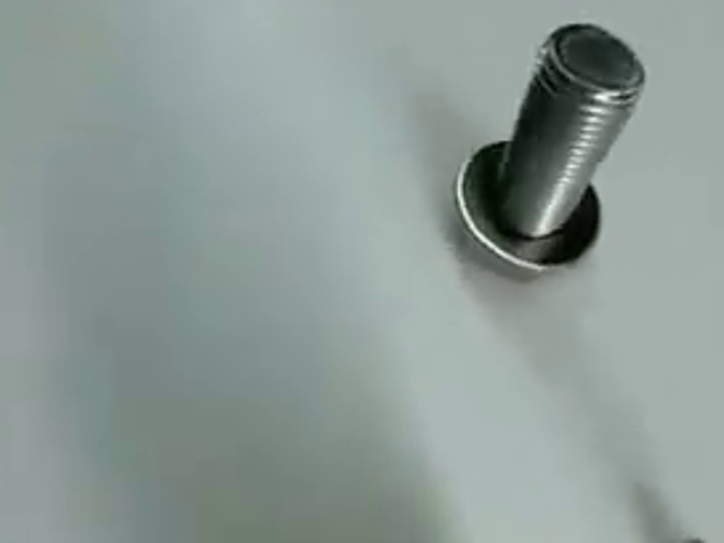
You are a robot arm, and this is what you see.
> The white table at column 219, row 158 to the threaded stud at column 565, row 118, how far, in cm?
10.2 cm
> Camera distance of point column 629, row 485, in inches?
4.8 in
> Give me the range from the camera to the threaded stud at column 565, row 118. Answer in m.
0.094 m
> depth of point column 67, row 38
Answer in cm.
19.2 cm
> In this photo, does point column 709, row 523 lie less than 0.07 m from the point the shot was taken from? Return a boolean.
false
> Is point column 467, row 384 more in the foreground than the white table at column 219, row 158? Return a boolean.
true
